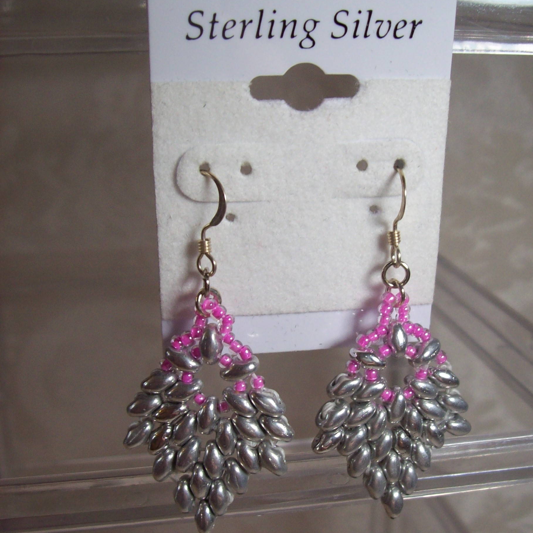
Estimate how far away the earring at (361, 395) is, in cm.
12.1
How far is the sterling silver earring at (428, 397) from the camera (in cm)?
12.1
